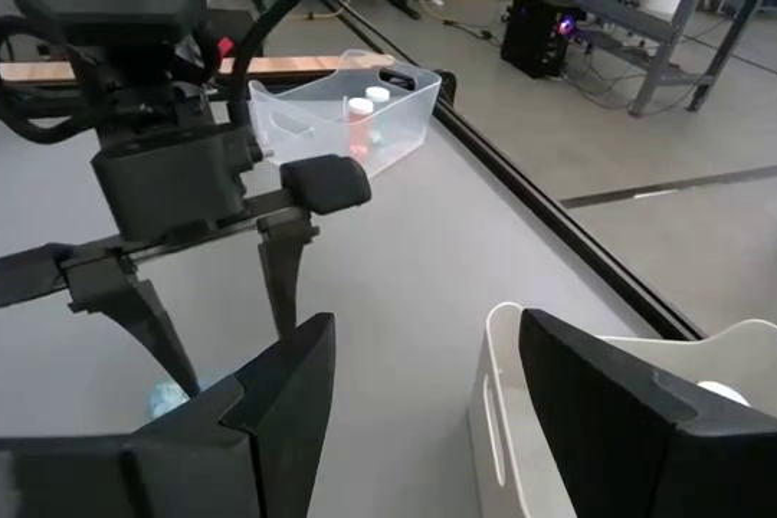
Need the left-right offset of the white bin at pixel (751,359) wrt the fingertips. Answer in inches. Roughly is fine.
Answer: It's 8 inches to the right.
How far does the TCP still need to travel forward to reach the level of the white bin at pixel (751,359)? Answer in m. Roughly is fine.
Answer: The white bin at pixel (751,359): 0.15 meters.
